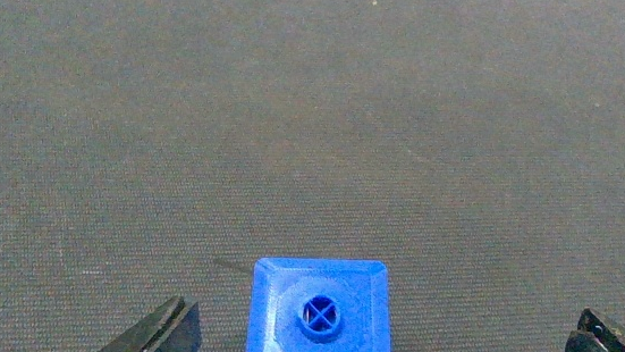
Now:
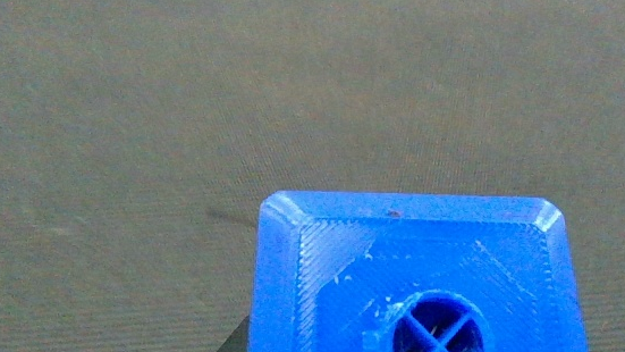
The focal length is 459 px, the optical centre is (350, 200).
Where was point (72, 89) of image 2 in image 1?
[101, 145]
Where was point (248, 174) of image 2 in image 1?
[251, 229]
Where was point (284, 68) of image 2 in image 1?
[284, 133]
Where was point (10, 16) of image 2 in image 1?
[48, 74]
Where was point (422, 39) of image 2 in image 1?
[405, 109]
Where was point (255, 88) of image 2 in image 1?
[259, 150]
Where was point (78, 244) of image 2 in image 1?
[107, 287]
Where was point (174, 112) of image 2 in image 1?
[189, 171]
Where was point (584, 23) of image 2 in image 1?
[547, 99]
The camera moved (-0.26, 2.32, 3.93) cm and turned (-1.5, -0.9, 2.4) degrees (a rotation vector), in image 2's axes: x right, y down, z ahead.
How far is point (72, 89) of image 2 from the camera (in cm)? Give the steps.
In image 1: (101, 145)
Lens distortion: small
With the camera's turn undone = (101, 145) rotated by (1.5, 0.9, -2.4) degrees = (107, 144)
Shift in y = 144 - 89 = 55 px
Pixels from centre = 144 - 200 = -56 px
Depth = (focal length × move down - pixels from centre × move ahead) / shift = (459 × 2.32 - (-56) × 3.93) / 55 = (1064.88 - (-220.08)) / 55 = 1284.96 / 55 = 23.4 cm
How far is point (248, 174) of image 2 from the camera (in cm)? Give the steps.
In image 1: (251, 229)
Lens distortion: small
With the camera's turn undone = (251, 229) rotated by (1.5, 0.9, -2.4) degrees = (260, 221)
Shift in y = 221 - 174 = 47 px
Pixels from centre = 221 - 200 = 21 px
Depth = (focal length × move down - pixels from centre × move ahead) / shift = (459 × 2.32 - 21 × 3.93) / 47 = (1064.88 - 82.53) / 47 = 982.35 / 47 = 20.9 cm
